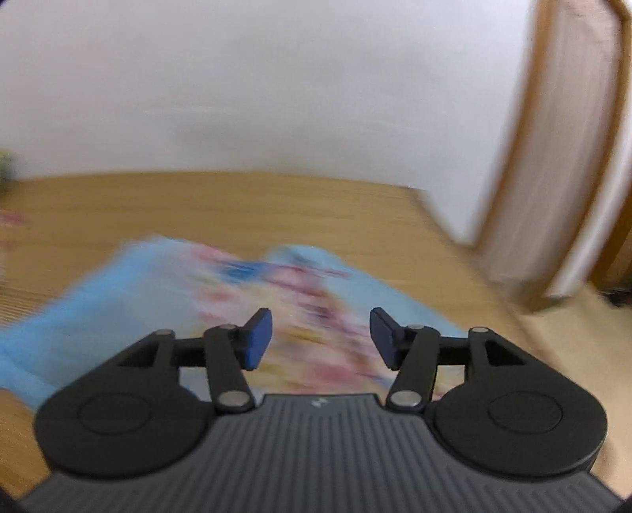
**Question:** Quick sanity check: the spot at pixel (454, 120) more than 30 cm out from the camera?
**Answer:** Yes

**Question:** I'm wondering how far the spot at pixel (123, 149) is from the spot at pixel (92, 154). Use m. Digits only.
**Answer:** 0.100

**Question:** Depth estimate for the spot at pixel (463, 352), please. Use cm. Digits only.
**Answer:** 8.7

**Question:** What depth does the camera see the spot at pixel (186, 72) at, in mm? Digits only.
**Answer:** 464

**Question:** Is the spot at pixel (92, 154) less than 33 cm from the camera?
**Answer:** No

